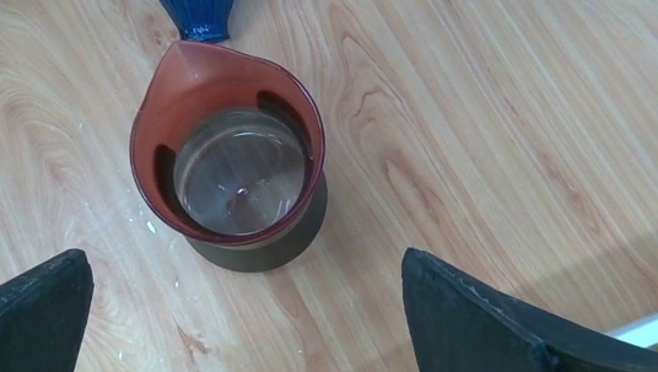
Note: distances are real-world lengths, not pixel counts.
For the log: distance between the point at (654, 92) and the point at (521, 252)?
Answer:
12.8 centimeters
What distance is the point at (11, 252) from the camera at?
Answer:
30.1 centimeters
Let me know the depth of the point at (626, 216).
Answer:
33.4 centimeters
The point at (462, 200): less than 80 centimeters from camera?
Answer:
Yep
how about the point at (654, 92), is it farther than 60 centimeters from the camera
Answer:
Nope
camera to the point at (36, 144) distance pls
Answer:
31.3 centimeters
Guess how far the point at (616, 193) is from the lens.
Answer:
33.6 centimeters
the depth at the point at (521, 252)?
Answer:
32.6 centimeters
